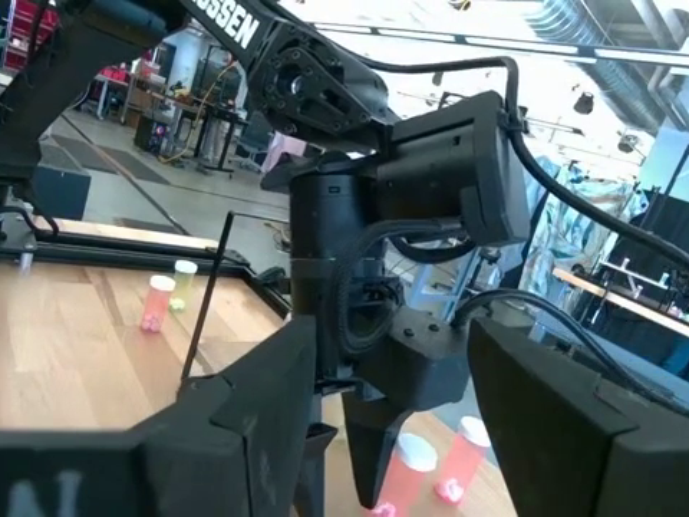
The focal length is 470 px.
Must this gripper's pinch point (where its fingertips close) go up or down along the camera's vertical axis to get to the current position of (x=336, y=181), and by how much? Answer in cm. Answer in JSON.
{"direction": "up", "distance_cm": 6.1}

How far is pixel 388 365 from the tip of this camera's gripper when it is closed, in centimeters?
15.4

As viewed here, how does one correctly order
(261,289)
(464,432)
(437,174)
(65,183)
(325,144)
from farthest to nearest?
(65,183), (261,289), (464,432), (325,144), (437,174)

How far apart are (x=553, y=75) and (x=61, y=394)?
4837mm

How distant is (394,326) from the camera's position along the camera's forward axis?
0.871 feet

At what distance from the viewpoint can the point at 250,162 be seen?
487.6cm

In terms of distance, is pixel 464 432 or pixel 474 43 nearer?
pixel 464 432

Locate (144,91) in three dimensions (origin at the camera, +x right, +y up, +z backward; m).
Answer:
(-2.013, 1.682, -4.630)

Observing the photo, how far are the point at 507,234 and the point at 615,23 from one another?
465.1 cm

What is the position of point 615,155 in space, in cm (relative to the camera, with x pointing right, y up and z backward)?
(255.1, 96.8, -429.7)

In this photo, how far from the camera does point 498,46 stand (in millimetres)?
4274

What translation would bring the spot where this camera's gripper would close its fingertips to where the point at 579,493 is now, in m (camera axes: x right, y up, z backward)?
(0.022, -0.015, 0.045)

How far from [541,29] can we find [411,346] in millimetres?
4591

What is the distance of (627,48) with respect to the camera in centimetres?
385.1

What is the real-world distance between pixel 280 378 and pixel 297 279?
0.192 metres

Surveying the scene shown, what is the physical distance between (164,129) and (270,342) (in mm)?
5135

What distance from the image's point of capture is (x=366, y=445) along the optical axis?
11.39 inches

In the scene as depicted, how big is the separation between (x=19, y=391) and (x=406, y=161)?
1.147 ft

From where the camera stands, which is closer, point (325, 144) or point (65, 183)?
point (325, 144)

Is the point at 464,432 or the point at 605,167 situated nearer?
the point at 464,432

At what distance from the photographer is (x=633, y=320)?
275.1 cm

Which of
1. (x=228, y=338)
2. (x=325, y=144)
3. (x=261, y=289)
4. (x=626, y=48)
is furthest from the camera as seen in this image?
(x=626, y=48)

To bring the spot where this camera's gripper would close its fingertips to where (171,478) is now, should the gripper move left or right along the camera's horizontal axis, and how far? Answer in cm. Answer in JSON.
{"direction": "left", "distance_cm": 2.5}

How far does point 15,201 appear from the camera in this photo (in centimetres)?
59.8

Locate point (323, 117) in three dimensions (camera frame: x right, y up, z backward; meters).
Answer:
(-0.012, 0.081, -0.264)

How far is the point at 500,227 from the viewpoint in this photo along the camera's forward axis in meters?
0.227

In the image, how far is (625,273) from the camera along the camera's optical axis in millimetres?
2885
